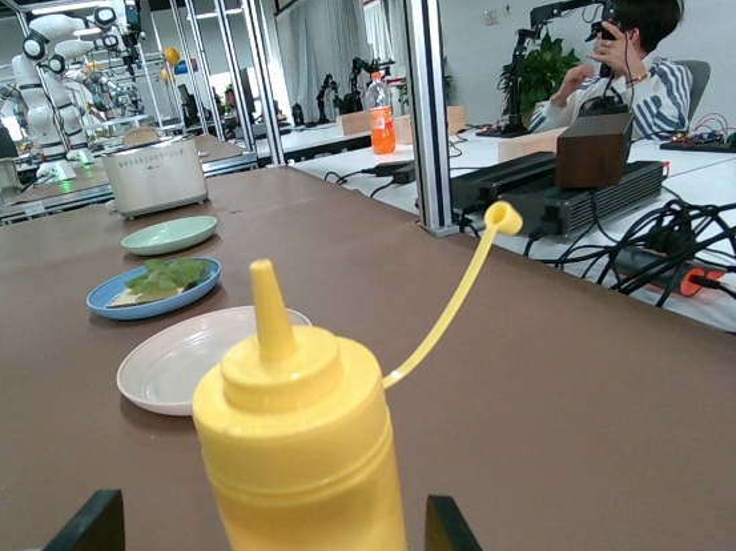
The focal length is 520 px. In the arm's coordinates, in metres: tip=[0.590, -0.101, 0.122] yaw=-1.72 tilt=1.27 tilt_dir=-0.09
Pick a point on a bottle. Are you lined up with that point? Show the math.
Bottle: at (290, 415)
Going straight down, the gripper lands at: (279, 506)
Offset right in the image ≈ 0.012 m
Offset up in the image ≈ -0.008 m (measured in the arm's xy plane; from this camera angle, the point appears above the landing spot)
Image right, in the arm's axes = (cos(yaw), sin(yaw)) = (cos(-1.72), sin(-1.72)) = (-0.149, -0.989)
Image up, in the arm's axes = (-sin(yaw), cos(yaw)) = (0.989, -0.149)
Move = offset right × image right + offset up × image up = 0.012 × (-0.149, -0.989) + (-0.008) × (0.989, -0.149) = (-0.010, -0.011) m
New position = tip + move = (0.590, -0.101) + (-0.010, -0.011) = (0.580, -0.112) m
Length of the move = √((-0.010)² + (-0.011)²) = 0.015 m
Lined up (within 0.02 m)? 0.015 < 0.02, so yes
